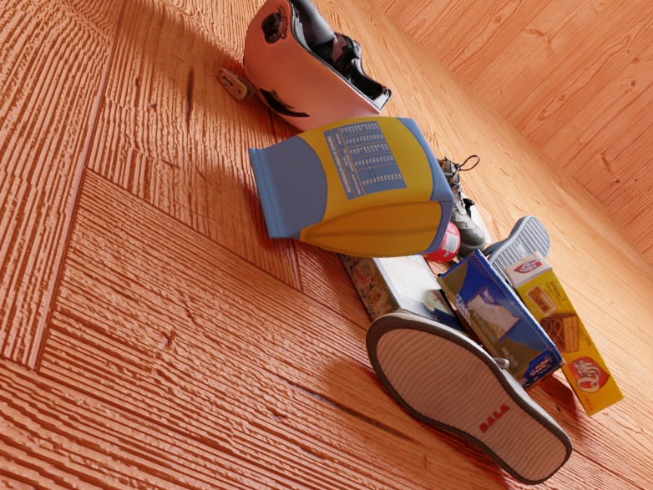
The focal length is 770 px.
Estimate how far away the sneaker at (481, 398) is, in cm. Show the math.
Opposite edges: (370, 323), (561, 467)
Real size parallel to the image plane ≈ 25.8 cm
Apparent size = √((561 - 370)² + (467 - 323)²) = 239 px
Depth = focal length × real size / apparent size = 770 × 25.8 / 239 = 83.1 cm
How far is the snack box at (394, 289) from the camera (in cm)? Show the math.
Opposite edges: (340, 256), (464, 332)
Real size parallel to the image plane ≈ 17.9 cm
Apparent size = √((464 - 340)² + (332 - 256)²) = 145 px
Depth = focal length × real size / apparent size = 770 × 17.9 / 145 = 95.1 cm
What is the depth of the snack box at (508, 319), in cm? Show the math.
Opposite edges: (456, 264), (545, 376)
Real size parallel to the image plane ≈ 18.8 cm
Apparent size = √((545 - 456)² + (376 - 264)²) = 143 px
Depth = focal length × real size / apparent size = 770 × 18.8 / 143 = 101.2 cm
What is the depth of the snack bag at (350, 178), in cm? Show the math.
Opposite edges: (255, 185), (449, 185)
Real size parallel to the image plane ≈ 22.2 cm
Apparent size = 449 - 255 = 194 px
Depth = focal length × real size / apparent size = 770 × 22.2 / 194 = 88.1 cm
